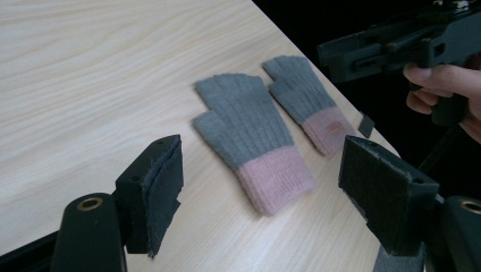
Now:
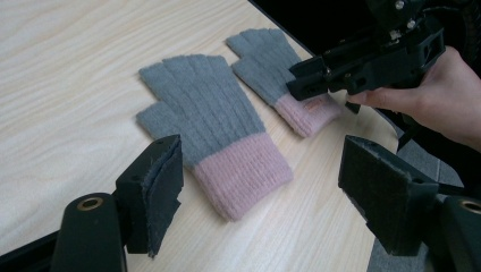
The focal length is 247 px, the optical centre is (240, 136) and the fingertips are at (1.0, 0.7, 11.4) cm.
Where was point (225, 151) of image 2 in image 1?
[263, 158]
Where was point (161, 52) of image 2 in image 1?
[211, 68]
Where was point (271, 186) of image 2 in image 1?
[299, 190]
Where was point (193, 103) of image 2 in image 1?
[237, 115]
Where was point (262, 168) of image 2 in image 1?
[292, 175]
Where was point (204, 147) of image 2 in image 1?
[247, 153]
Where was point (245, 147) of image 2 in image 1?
[279, 156]
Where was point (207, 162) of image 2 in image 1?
[249, 165]
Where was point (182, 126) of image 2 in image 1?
[229, 133]
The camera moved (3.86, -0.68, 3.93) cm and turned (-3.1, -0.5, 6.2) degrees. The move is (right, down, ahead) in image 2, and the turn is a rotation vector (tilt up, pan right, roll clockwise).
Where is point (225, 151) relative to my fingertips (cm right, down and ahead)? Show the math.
Match in image 1: (263, 158)
Lens distortion: small
With the camera's turn undone = (263, 158) rotated by (3.1, 0.5, -6.2) degrees = (267, 142)
Parallax in x = 267 − 225 = 42 px
Pixels from centre = 267 − 240 = 27 px
Depth = (focal length × move right − pixels from centre × move ahead) / parallax = (247 × 3.86 − 27 × 3.93) / 42 = (953.42 − 106.11) / 42 = 847.31 / 42 = 20.2 cm
Right of the camera = (x − centre x) × depth / focal length = (225 − 240) × 20.2 / 247 = -1.2 cm
Down from the camera = (y − centre y) × depth / focal length = (151 − 136) × 20.2 / 247 = 1.2 cm
From the fingertips = (right, down, depth) − fingertips = (-1.2, 1.2, 20.2) − (1.0, 0.7, 11.4) = (-2.2, 0.5, 8.8) cm
Would the fingertips close on that exact spot? no
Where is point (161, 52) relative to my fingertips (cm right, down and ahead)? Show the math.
Match in image 1: (211, 68)
Lens distortion: small
With the camera's turn undone = (211, 68) rotated by (3.1, 0.5, -6.2) degrees = (205, 57)
Parallax in x = 205 − 161 = 44 px
Pixels from centre = 205 − 240 = -35 px
Depth = (focal length × move right − pixels from centre × move ahead) / parallax = (247 × 3.86 − (-35) × 3.93) / 44 = (953.42 − (-137.55)) / 44 = 1090.97 / 44 = 24.8 cm
Right of the camera = (x − centre x) × depth / focal length = (161 − 240) × 24.8 / 247 = -7.9 cm
Down from the camera = (y − centre y) × depth / focal length = (52 − 136) × 24.8 / 247 = -8.4 cm
From the fingertips = (right, down, depth) − fingertips = (-7.9, -8.4, 24.8) − (1.0, 0.7, 11.4) = (-8.9, -9.1, 13.4) cm
Would the fingertips close on that exact spot? no
